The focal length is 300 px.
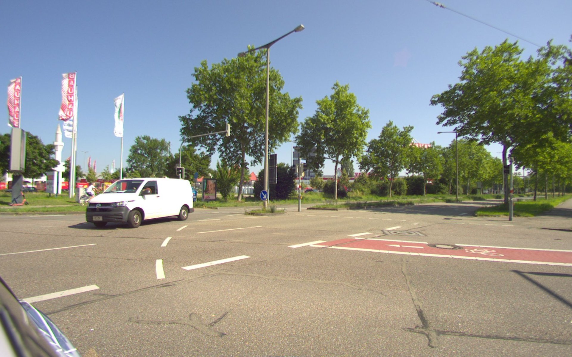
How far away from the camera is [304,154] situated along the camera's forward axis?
131ft

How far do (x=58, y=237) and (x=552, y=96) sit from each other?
27.1 m

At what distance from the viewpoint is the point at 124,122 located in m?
34.6

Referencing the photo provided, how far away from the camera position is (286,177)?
135 ft

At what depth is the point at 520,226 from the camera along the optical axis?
15.4m

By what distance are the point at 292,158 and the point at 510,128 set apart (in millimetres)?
52318

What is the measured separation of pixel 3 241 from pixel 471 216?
2518cm

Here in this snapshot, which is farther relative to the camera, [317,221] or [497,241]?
[317,221]

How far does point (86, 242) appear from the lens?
878 centimetres

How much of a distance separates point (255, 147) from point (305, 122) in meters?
8.99

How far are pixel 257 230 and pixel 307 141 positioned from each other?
26530 millimetres

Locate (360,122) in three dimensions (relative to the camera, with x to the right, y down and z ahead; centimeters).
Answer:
(872, -599, 3307)

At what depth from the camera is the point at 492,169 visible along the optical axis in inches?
3076

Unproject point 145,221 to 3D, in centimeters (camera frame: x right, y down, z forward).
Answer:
(-540, 169, 1181)

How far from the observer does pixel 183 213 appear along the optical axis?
14.0 m

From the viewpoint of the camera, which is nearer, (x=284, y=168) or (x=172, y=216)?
(x=172, y=216)

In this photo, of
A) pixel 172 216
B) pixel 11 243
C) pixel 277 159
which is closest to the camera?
pixel 11 243

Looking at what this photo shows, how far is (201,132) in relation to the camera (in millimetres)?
26274

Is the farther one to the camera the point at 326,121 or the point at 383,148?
the point at 383,148

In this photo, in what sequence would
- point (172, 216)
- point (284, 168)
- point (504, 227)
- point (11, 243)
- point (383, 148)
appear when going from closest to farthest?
point (11, 243) < point (172, 216) < point (504, 227) < point (284, 168) < point (383, 148)

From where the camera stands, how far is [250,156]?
106ft

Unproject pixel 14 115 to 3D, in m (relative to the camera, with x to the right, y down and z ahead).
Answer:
(-26.14, -5.87, 29.07)

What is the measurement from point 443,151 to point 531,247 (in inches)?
2613
